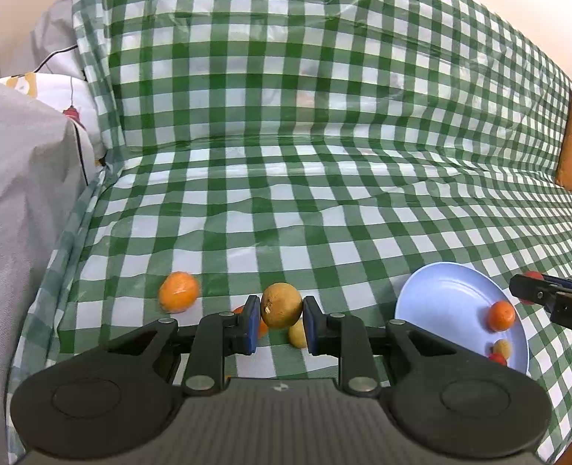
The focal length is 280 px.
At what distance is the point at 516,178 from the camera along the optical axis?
1.812 feet

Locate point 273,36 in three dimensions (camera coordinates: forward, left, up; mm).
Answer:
(370, 20, 321)

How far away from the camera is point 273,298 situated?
146 mm

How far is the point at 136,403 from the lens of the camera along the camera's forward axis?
4.6cm

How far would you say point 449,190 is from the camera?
0.457m

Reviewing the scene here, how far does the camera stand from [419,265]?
1.078 ft

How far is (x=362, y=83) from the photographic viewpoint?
1.489 ft

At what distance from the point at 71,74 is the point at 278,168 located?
1.326 ft

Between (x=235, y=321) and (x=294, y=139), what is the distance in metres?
0.441

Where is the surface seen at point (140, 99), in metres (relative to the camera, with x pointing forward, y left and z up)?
(0.377, 0.242, 0.224)

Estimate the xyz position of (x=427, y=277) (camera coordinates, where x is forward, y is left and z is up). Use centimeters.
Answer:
(29.5, -16.8, -5.2)

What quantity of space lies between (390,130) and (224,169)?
0.351 metres

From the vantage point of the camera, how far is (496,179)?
1.717ft

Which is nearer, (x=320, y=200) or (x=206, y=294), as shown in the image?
(x=206, y=294)

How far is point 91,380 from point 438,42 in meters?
0.686

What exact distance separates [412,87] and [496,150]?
1.119 ft

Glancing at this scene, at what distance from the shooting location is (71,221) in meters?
0.274

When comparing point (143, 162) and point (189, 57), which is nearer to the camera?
point (189, 57)

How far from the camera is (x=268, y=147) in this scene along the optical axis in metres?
0.481

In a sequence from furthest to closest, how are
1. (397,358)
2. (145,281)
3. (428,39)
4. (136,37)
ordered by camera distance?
(428,39)
(136,37)
(145,281)
(397,358)

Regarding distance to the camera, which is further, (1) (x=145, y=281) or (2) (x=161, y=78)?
(2) (x=161, y=78)

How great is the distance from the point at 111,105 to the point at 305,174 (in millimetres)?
336

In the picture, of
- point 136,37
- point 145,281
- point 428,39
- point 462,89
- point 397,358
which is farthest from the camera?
point 462,89
